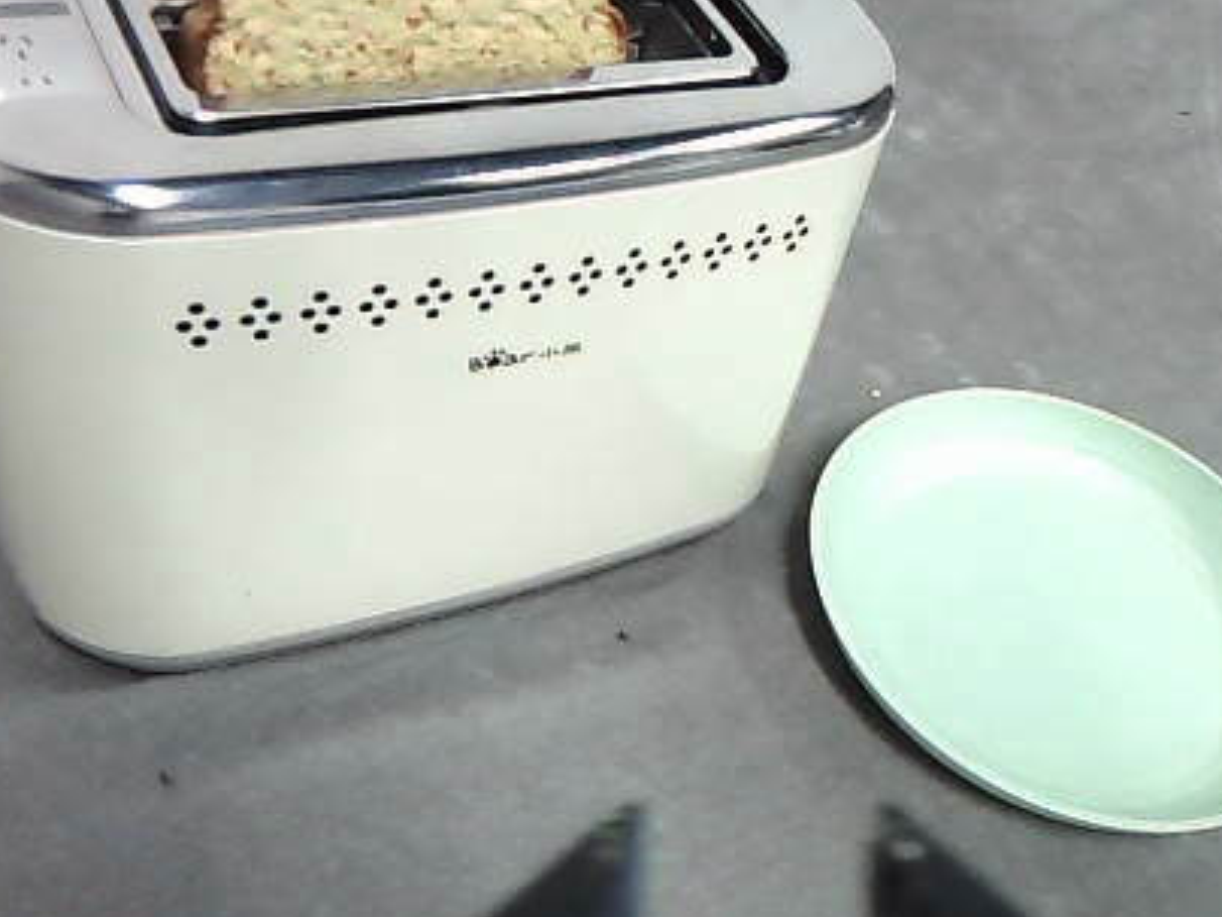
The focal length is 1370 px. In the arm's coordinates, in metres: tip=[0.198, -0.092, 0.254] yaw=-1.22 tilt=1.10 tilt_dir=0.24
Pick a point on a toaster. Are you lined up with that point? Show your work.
Toaster: at (373, 298)
Going straight down, the gripper lands: below the image
Offset right in the image ≈ -0.071 m
Offset up in the image ≈ 0.194 m
Image right, in the arm's axes = (cos(yaw), sin(yaw)) = (cos(-1.22), sin(-1.22)) = (0.344, -0.939)
Image up, in the arm's axes = (-sin(yaw), cos(yaw)) = (0.939, 0.344)
Move = offset right × image right + offset up × image up = -0.071 × (0.344, -0.939) + 0.194 × (0.939, 0.344) = (0.158, 0.133) m
New position = tip + move = (0.198, -0.092) + (0.158, 0.133) = (0.356, 0.041) m
Distance to move = √(0.158² + 0.133²) = 0.207 m
Lined up (within 0.02 m)? 0.207 ≥ 0.02, so no
